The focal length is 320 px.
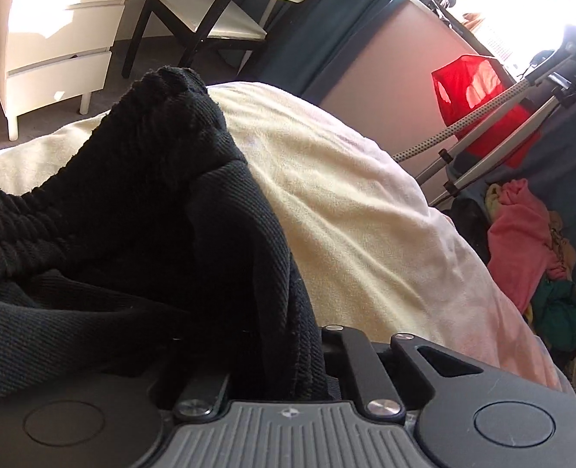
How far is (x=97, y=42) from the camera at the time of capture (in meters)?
0.73

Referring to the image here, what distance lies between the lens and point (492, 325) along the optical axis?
0.33 m

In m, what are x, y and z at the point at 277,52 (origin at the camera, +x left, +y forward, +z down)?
(0.053, 1.427, -0.903)

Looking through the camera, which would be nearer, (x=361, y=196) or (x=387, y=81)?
(x=361, y=196)

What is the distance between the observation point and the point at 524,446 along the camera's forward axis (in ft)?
0.13

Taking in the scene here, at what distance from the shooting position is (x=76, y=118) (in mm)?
965

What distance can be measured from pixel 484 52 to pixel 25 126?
6.229 ft

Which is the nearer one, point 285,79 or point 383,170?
point 383,170

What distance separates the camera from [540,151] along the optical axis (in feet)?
3.32

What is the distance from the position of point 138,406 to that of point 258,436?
0.090ft

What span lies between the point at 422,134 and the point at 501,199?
477 millimetres

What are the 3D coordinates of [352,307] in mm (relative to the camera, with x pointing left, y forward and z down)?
(-48, 235, 55)

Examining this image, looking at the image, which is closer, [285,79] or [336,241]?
[336,241]

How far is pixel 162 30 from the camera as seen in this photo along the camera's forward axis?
1.35m

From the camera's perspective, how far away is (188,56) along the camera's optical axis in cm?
92.9

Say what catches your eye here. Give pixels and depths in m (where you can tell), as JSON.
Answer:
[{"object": "white dresser", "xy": [58, 31], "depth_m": 0.590}, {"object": "red bag", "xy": [477, 100], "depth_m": 0.810}, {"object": "chair", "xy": [205, 18], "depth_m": 0.840}, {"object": "black garment", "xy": [123, 230]}]

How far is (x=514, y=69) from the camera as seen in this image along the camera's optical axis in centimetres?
101.7

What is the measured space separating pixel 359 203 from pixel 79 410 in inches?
10.32
